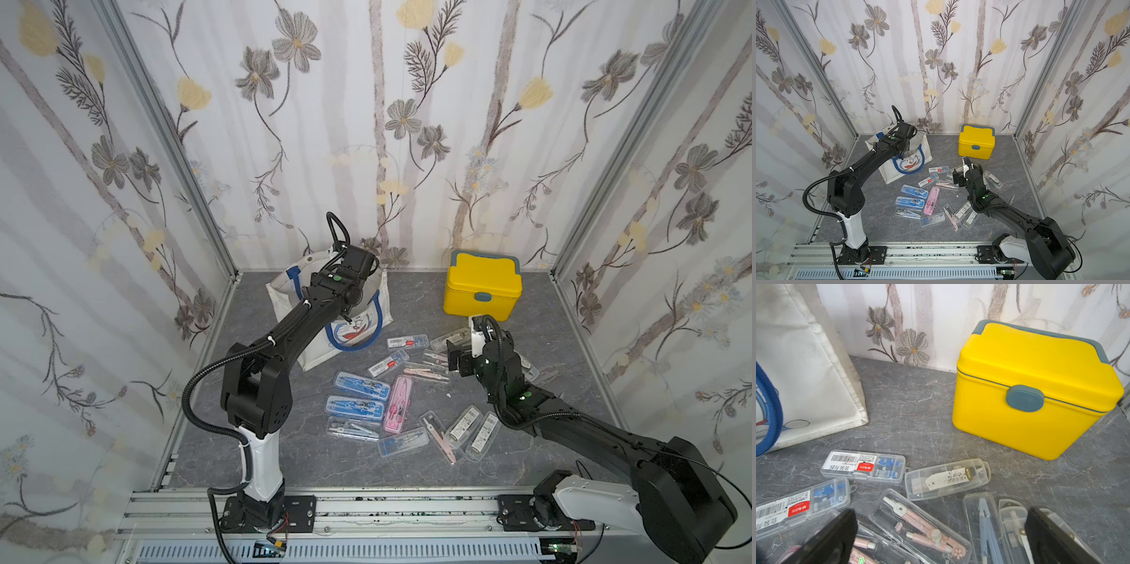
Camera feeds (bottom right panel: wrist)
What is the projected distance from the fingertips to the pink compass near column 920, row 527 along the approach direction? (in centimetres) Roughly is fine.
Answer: approximately 8 cm
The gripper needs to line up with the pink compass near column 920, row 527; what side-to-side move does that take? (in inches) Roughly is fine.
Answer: left by 1 in
